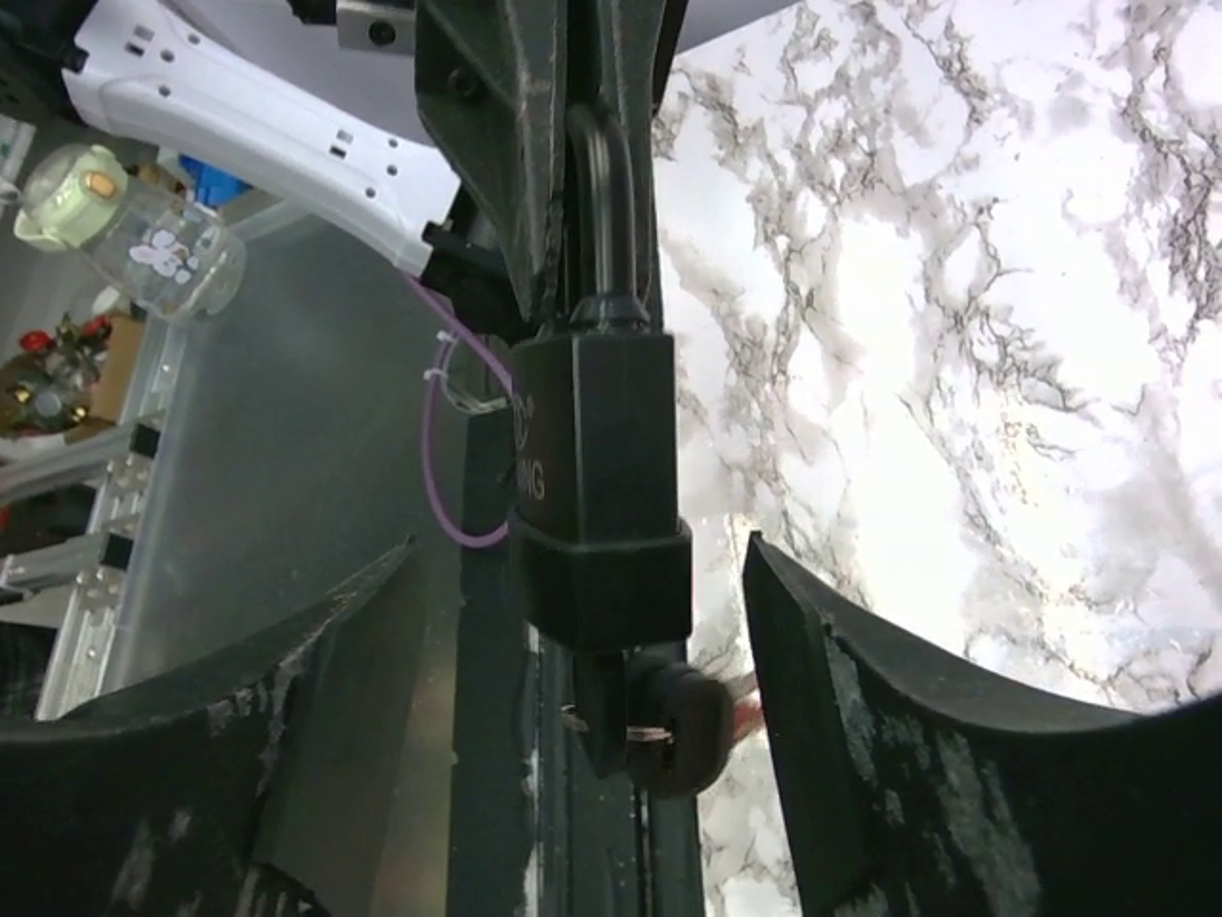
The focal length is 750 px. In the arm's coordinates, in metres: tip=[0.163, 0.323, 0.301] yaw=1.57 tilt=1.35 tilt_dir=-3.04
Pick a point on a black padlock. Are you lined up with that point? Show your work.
Black padlock: at (596, 478)
Going straight down, the gripper lands at: (585, 561)
Gap right in the image: about 0.021 m
Gap up in the image: about -0.002 m
Image right, in the arm's axes = (cos(yaw), sin(yaw)) = (cos(1.57), sin(1.57)) = (0.001, 1.000)
Image up, in the arm's axes = (-sin(yaw), cos(yaw)) = (-1.000, 0.001)
Move = gap right * image right + gap up * image up = 0.021 * (0.001, 1.000) + (-0.002) * (-1.000, 0.001) = (0.002, 0.021) m
Goal = tip + move = (0.163, 0.323) + (0.002, 0.021) = (0.165, 0.344) m
Length of the move = sqrt(0.002^2 + 0.021^2) = 0.021 m
Lined up (within 0.02 m)? 0.021 >= 0.02, so no
